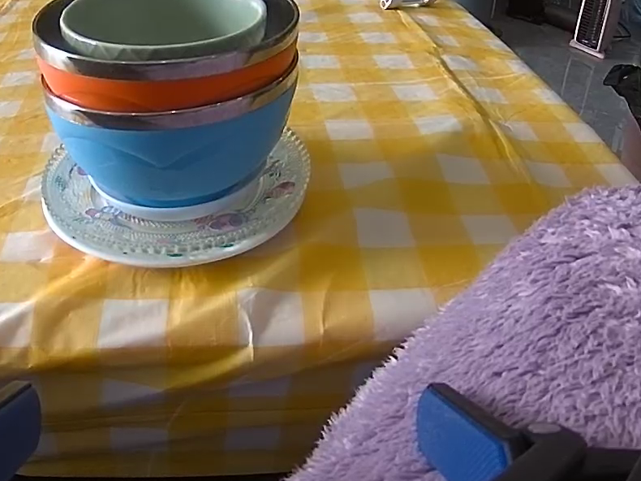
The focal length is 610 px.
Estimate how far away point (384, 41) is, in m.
0.54
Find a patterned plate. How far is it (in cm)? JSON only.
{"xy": [84, 221], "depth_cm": 31.4}
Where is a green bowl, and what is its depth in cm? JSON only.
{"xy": [165, 15], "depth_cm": 30.7}
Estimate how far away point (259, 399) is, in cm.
29.3
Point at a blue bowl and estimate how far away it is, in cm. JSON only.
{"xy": [197, 154], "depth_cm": 26.8}
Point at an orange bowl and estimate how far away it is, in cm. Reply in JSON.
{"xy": [93, 93], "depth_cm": 25.0}
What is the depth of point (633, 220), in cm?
17.0
